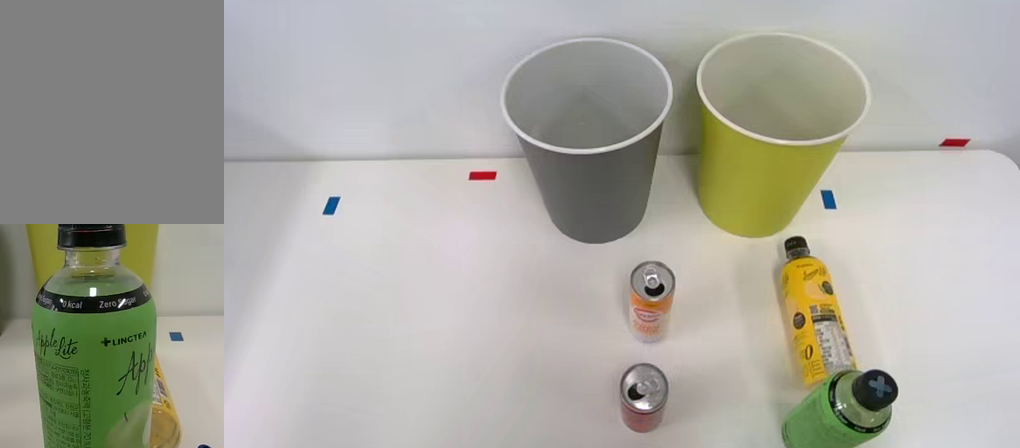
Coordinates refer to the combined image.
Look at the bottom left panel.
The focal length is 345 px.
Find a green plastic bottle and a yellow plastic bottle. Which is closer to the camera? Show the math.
Green plastic bottle: pixel (96, 385), depth ~ 15.9 cm
Yellow plastic bottle: pixel (166, 419), depth ~ 26.3 cm
Comparison: 15.9 < 26.3
Answer: green plastic bottle
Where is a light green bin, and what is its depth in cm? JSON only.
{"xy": [38, 241], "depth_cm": 45.1}
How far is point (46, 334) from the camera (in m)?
0.159
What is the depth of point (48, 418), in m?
0.181
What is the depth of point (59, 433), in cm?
17.8
